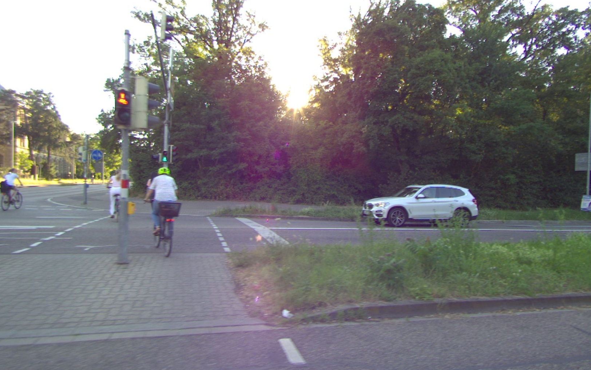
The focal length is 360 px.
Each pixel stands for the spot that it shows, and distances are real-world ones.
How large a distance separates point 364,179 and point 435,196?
13.4 metres

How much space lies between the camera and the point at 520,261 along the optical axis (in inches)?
245

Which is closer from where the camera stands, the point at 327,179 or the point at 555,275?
the point at 555,275

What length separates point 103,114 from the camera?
99.9 feet

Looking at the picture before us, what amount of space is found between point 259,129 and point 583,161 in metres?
19.6

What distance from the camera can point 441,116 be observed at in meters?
20.7

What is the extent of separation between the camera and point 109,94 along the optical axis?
5520mm

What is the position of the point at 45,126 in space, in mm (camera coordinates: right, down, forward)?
(-50560, -11433, 70114)

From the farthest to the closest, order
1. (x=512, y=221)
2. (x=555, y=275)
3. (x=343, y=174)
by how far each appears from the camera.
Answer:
(x=343, y=174) > (x=512, y=221) > (x=555, y=275)

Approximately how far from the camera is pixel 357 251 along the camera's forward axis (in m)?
6.89

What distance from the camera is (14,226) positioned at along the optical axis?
890 cm

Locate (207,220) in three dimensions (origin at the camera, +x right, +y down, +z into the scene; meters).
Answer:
(-3.13, 1.20, 12.62)

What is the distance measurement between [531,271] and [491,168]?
68.3 ft

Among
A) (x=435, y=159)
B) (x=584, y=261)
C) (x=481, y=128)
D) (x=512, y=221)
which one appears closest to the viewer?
(x=584, y=261)

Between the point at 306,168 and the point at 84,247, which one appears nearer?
the point at 84,247

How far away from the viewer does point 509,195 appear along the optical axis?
24826 millimetres

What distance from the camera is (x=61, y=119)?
7324 cm

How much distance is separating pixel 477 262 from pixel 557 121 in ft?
83.7

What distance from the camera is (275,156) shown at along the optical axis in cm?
2610

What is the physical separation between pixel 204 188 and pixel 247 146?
4127 millimetres

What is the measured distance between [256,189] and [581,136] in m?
21.3

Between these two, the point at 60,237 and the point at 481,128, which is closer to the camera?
the point at 60,237

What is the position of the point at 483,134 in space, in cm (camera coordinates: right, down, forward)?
(1122, -288, 2222)
